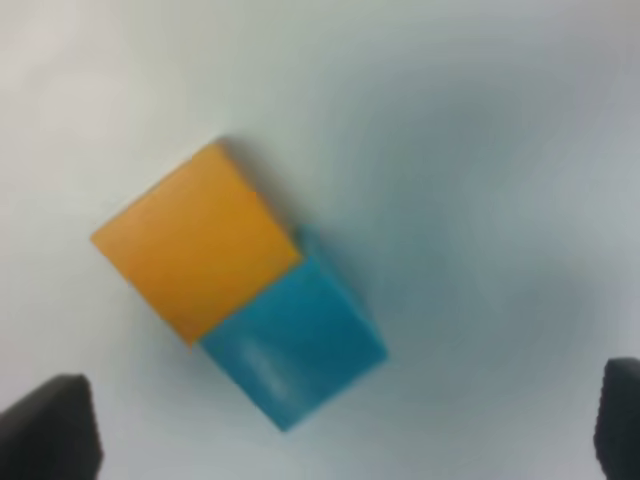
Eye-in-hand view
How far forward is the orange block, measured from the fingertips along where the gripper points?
The gripper's remaining advance to be level with the orange block is 65 millimeters.
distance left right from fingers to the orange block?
The arm's lateral step to align the jaws with the orange block is 37 millimeters left.
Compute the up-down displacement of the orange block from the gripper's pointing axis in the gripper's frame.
According to the wrist camera, the orange block sits relative to the claw's center line at 4 millimeters up.
